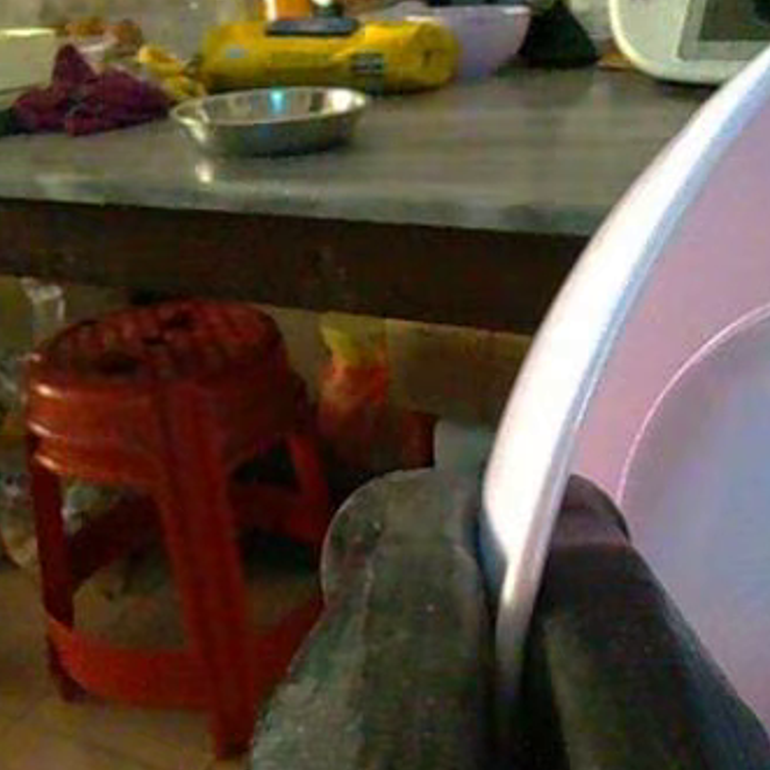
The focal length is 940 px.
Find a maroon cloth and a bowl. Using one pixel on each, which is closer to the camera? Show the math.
Maroon cloth: at (84, 101), depth ~ 84.3 cm
Bowl: at (224, 129), depth ~ 68.6 cm
Comparison: 68.6 < 84.3
Answer: bowl
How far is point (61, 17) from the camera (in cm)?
136.6
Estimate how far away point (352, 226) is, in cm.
62.2
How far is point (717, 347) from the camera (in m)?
0.13
